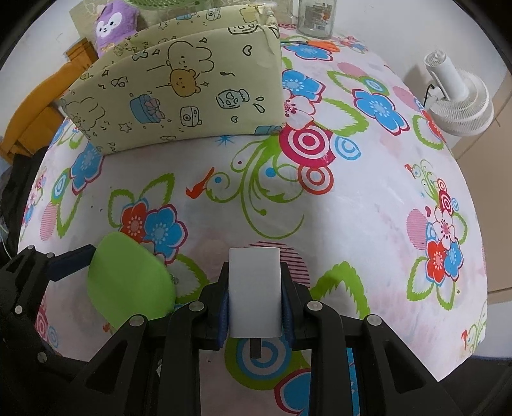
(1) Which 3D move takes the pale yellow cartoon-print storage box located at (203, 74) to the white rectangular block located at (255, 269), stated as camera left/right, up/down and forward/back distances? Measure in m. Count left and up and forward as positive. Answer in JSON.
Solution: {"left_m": -0.033, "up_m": -0.116, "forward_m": -0.006}
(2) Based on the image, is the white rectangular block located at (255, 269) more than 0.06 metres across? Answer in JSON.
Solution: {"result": false}
